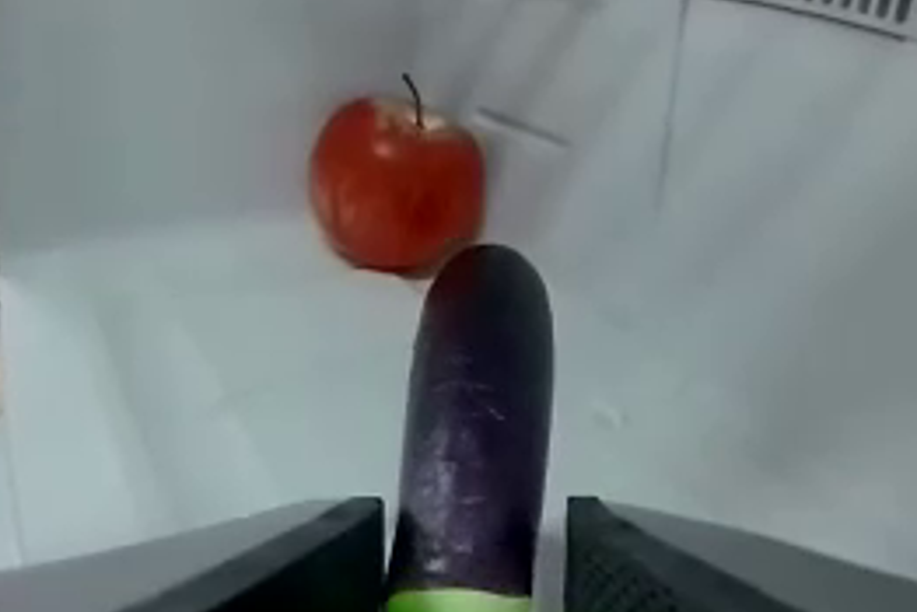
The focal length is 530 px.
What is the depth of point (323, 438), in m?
0.162
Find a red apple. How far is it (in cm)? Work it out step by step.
Position in the image: (393, 183)
Edge pixels: (331, 247), (455, 123)
Apparent span = √((455 − 331)² + (247 − 123)²) = 175 px
Physical span ≈ 7.8 cm
Depth = focal length × physical span / apparent span = 530 × 7.8 / 175 = 23.6 cm
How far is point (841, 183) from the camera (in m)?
0.143
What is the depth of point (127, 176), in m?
0.203
